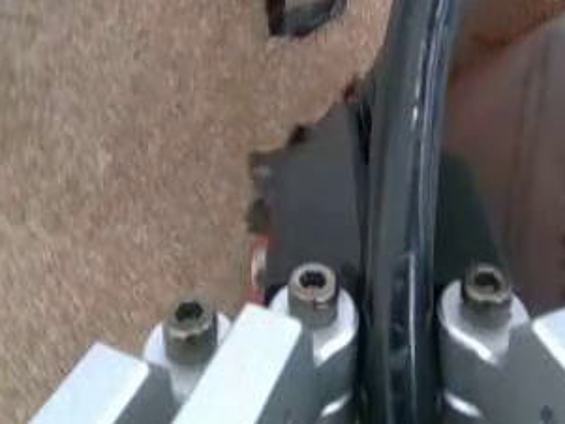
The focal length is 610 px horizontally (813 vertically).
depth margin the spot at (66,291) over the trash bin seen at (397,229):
238 millimeters
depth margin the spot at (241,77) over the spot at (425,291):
265 millimeters
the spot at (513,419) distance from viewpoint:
84 millimeters
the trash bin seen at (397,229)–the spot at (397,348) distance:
13 millimeters
